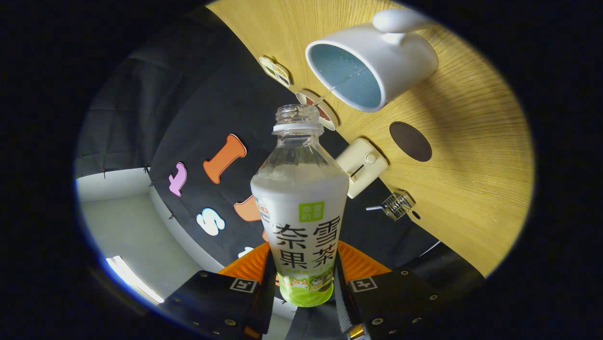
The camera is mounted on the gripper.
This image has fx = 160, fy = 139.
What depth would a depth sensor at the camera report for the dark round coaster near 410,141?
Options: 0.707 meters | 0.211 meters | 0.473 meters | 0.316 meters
0.211 meters
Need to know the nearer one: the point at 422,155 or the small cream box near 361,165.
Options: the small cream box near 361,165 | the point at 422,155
the point at 422,155
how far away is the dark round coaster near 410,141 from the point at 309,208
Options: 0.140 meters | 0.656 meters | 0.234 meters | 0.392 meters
0.234 meters
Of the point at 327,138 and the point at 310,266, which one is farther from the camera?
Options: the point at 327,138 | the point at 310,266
the point at 327,138
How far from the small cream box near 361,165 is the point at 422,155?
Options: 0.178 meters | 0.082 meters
0.178 meters
